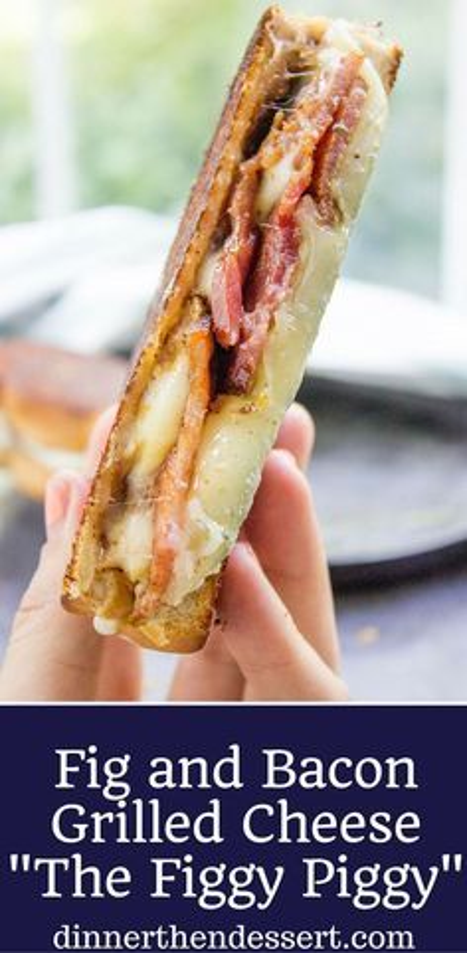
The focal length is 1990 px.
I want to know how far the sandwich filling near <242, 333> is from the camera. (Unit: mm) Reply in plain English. Roughly 381 millimetres from the viewpoint.
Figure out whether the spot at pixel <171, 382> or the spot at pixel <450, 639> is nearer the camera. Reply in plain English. The spot at pixel <171, 382> is closer to the camera.
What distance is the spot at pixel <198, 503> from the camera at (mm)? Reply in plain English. Approximately 374 millimetres.
